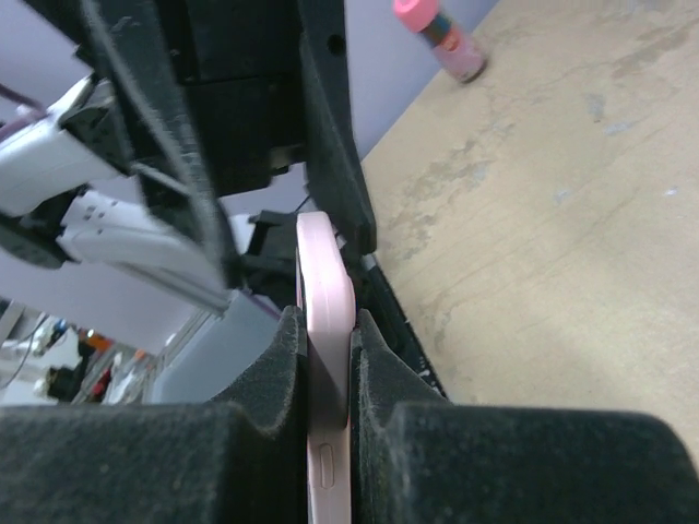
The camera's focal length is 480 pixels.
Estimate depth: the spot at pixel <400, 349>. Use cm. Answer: Around 45.9 centimeters.
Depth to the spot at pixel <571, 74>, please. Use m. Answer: Depth: 0.466 meters.
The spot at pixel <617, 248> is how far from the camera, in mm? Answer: It's 346 millimeters away.
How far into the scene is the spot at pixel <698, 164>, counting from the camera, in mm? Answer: It's about 331 millimeters away.
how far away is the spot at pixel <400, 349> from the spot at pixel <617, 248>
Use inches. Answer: They're about 8.1 inches apart.
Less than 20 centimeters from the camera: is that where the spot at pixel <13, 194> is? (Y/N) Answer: N
